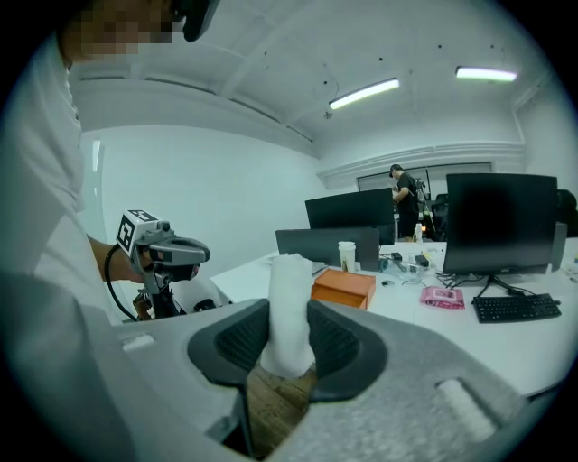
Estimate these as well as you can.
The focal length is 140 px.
Guess how far the point at (316, 195) is from the lens. In m, please.
=> 3.44
Out of the point at (315, 290) and the point at (336, 241), which one is the farther away?
=> point at (336, 241)
what is distance of the point at (280, 205) to the camera
In m, please.
=> 2.47
I want to know how far the point at (224, 233) is from the camera. In m, please.
=> 1.70
